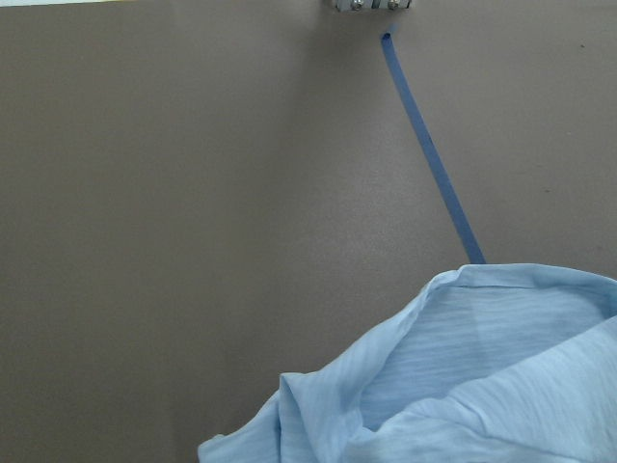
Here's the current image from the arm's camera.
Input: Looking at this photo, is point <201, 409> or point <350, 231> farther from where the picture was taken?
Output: point <350, 231>
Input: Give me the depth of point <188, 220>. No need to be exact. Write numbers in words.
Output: twenty-six centimetres
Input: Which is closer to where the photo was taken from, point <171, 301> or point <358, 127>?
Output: point <171, 301>
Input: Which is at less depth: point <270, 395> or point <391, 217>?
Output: point <270, 395>
